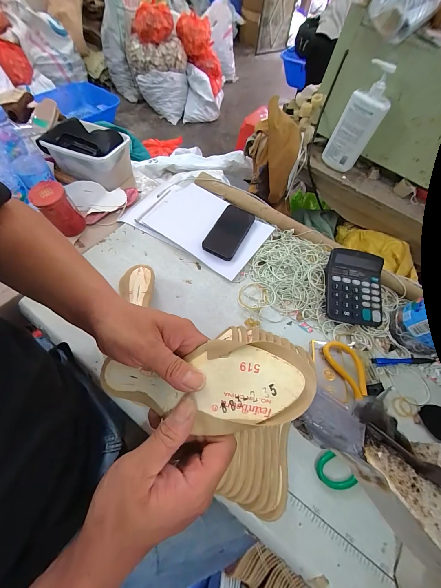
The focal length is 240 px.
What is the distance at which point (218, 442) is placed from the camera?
0.677 ft

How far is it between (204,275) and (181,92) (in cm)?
237.0

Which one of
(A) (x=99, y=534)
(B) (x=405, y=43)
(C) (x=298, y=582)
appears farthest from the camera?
(C) (x=298, y=582)

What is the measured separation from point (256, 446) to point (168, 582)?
243 mm

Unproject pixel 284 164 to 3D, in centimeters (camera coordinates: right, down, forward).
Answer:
(22.9, -46.6, 86.2)

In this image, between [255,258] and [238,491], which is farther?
[255,258]

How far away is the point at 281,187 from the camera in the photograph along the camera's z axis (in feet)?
3.045

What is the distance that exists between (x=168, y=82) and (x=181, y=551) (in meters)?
2.787

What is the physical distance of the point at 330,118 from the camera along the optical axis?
0.819 m

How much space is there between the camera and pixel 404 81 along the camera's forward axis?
2.098ft

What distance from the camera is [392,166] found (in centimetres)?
79.7

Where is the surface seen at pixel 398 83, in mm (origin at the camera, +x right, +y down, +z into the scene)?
(482, -572, 653)

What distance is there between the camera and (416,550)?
0.229 metres

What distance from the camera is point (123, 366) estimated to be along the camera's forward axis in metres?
0.294

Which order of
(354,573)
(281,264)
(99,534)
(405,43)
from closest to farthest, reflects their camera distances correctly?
(99,534) < (354,573) < (281,264) < (405,43)

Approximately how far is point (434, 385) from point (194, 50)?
2739 millimetres

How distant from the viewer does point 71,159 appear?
59.3 cm

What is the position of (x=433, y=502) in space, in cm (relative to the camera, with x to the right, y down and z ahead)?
(17.8, 17.5, 20.2)

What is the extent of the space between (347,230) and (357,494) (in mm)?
895

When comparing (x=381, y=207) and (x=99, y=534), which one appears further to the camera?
(x=381, y=207)

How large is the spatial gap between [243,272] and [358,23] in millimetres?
774

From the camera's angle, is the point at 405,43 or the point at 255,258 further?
the point at 405,43

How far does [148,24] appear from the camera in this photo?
1.774 m
